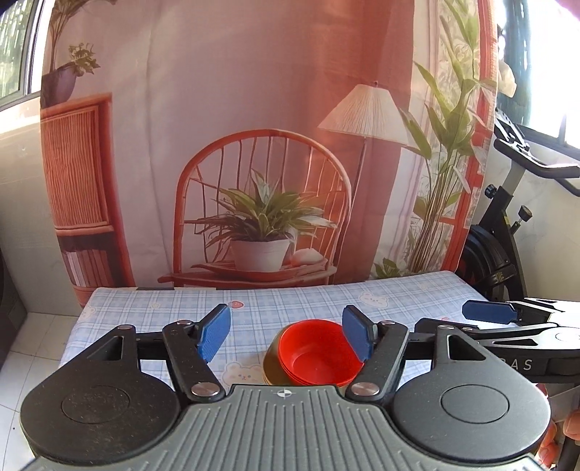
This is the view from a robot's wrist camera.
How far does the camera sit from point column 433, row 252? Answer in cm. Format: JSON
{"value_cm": 79.2}
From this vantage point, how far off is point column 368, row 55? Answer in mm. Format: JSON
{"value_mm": 474}
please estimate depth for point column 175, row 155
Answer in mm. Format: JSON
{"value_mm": 501}
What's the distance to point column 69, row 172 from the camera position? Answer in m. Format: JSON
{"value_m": 0.441}
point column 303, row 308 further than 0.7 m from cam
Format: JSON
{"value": false}
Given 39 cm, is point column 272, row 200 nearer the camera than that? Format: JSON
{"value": false}
